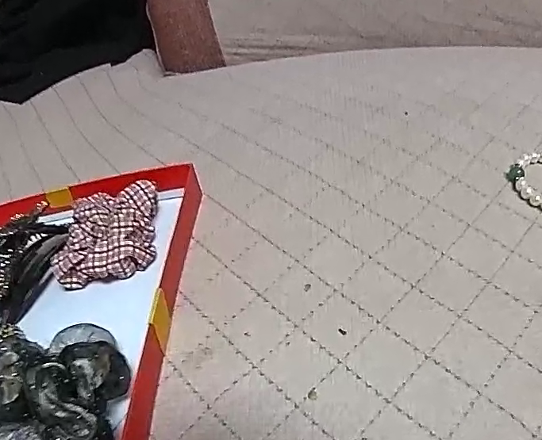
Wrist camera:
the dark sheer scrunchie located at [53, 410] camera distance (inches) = 7.8
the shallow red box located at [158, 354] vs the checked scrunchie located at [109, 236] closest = shallow red box
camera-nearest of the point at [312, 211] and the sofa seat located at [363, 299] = sofa seat located at [363, 299]
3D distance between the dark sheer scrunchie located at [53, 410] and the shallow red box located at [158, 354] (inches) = 2.9
